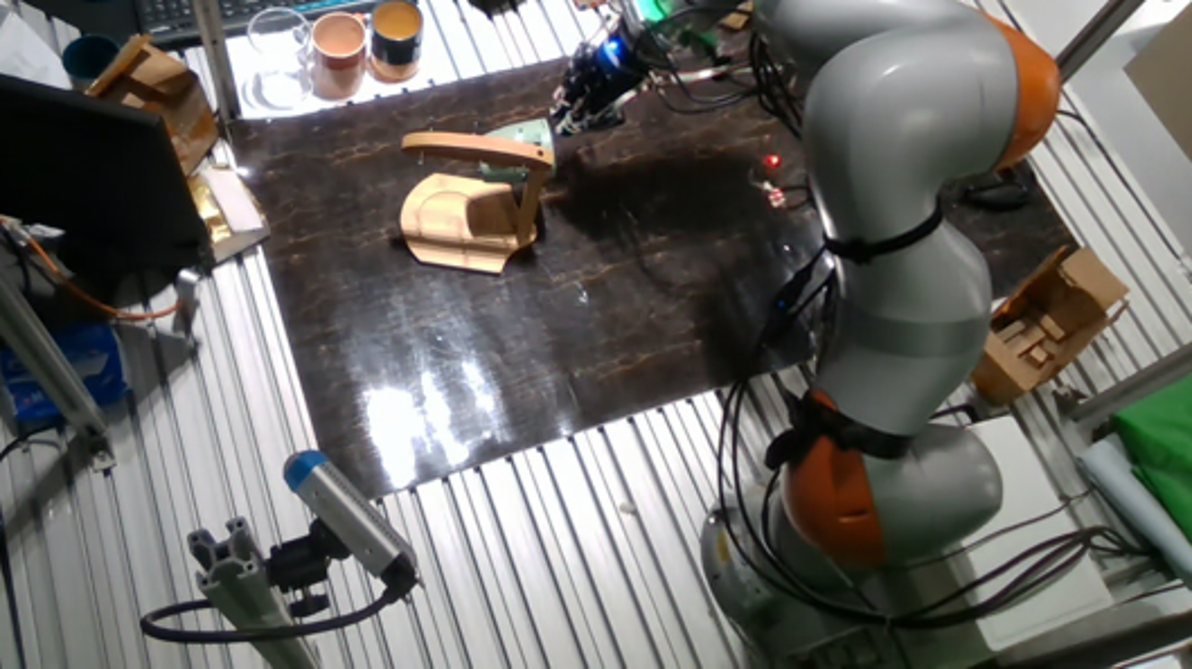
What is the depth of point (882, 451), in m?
0.933
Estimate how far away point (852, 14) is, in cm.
96.0
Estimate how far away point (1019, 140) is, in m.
0.856
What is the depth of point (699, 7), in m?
1.214
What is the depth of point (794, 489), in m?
0.979
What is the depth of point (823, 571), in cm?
98.4
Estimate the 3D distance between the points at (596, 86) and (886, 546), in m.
0.677
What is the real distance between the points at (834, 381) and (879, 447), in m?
0.071
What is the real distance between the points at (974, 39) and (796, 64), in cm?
19.7
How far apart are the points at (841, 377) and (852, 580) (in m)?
0.202
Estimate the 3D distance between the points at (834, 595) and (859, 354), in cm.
34.8
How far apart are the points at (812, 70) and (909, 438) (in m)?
0.364
